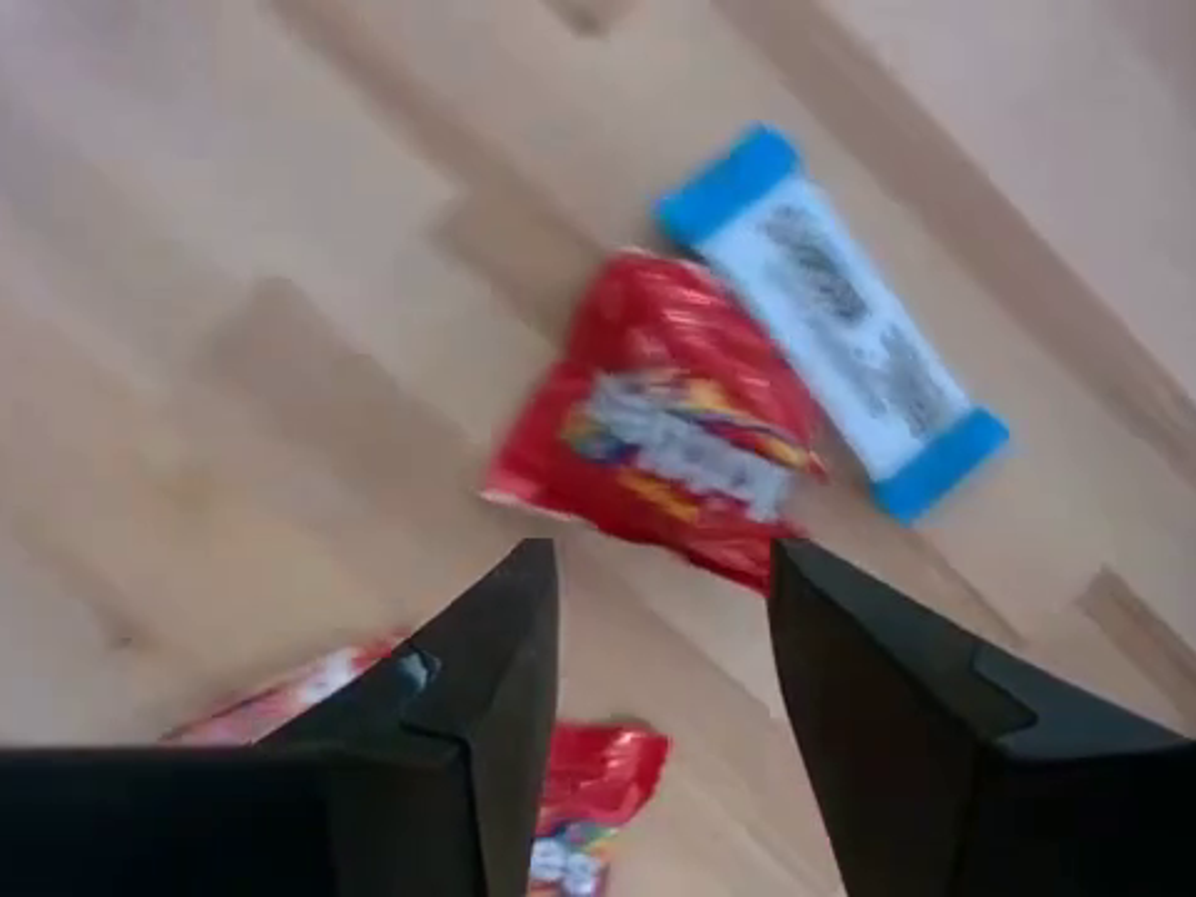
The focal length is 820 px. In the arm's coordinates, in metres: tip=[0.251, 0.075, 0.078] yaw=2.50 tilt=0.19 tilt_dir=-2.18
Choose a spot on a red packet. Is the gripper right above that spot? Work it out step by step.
Red packet: at (661, 449)
Where the gripper would land: (654, 474)
Offset right in the image: about 0.002 m
Offset up in the image: about 0.005 m
Image right, in the arm's axes = (cos(yaw), sin(yaw)) = (cos(2.50), sin(2.50)) = (-0.801, 0.598)
Image up, in the arm's axes = (-sin(yaw), cos(yaw)) = (-0.598, -0.801)
Move = offset right * image right + offset up * image up = 0.002 * (-0.801, 0.598) + 0.005 * (-0.598, -0.801) = (-0.005, -0.003) m
New position = tip + move = (0.251, 0.075) + (-0.005, -0.003) = (0.246, 0.072) m
Distance to move = sqrt((-0.005)^2 + (-0.003)^2) = 0.006 m
Lined up (within 0.02 m)? 0.006 < 0.02, so yes
